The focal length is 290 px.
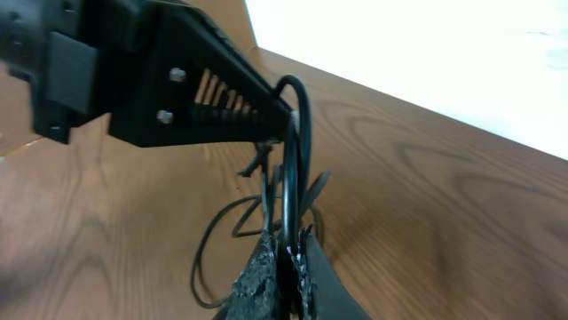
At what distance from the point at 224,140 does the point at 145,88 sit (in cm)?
4.4

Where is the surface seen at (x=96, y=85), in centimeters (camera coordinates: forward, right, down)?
(11.3, -7.4, -2.9)

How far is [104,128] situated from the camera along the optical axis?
30.03 inches

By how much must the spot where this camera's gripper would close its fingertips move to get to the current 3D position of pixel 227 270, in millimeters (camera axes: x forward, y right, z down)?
(239, -63, 95)

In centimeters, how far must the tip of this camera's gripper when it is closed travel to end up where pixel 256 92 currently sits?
8.3

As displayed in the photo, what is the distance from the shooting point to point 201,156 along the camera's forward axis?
1.757 ft

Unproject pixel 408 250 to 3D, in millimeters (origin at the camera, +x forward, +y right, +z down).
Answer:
(299, 132, 95)

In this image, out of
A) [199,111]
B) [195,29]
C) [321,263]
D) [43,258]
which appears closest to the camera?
[321,263]

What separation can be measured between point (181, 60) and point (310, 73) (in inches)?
24.18

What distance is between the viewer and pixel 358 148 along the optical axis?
0.443 metres

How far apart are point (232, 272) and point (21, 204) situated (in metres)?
0.513

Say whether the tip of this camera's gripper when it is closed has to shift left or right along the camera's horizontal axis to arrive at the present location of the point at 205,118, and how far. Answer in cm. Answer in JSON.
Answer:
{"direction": "left", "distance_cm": 3.8}

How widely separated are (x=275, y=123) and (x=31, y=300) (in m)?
0.437

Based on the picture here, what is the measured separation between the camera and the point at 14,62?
12.1 centimetres

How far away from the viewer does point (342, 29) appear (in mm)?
570

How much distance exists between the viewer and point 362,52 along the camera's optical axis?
553 mm

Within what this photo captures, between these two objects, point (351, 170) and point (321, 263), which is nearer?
point (321, 263)

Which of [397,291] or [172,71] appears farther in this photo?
[397,291]

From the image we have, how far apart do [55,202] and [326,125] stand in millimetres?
526

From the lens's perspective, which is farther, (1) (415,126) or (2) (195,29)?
(1) (415,126)

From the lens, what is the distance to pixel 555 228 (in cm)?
27.9

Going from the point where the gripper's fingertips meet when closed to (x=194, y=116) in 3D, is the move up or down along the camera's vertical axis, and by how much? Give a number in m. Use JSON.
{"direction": "up", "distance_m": 0.055}

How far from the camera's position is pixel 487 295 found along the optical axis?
249 mm

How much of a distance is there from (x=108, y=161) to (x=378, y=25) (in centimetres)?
59.6

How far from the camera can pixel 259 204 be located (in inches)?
15.98

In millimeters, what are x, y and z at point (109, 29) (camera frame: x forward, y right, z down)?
(108, -65, -49)

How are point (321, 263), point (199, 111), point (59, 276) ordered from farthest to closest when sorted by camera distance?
point (59, 276) → point (199, 111) → point (321, 263)
